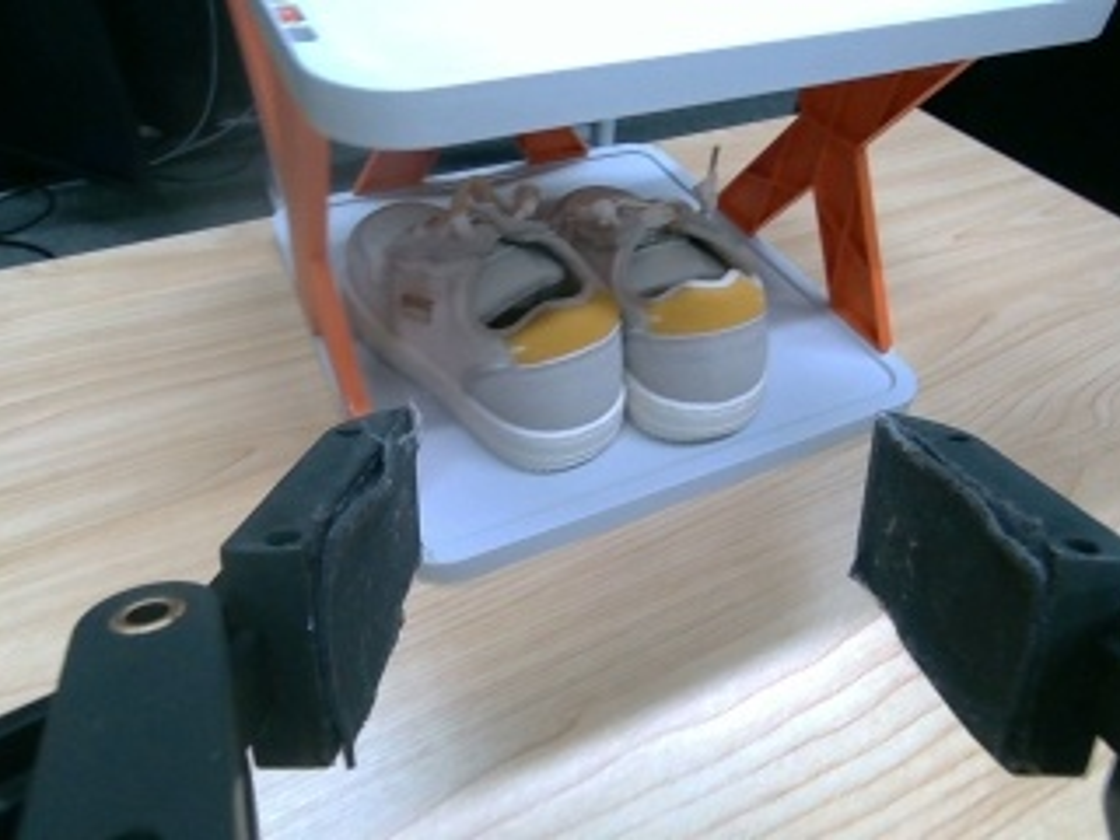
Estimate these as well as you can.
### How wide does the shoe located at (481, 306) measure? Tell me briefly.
The real-world width of the shoe located at (481, 306) is close to 3.4 inches.

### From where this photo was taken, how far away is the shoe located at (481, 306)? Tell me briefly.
The distance between the lens and the shoe located at (481, 306) is 10.9 inches.

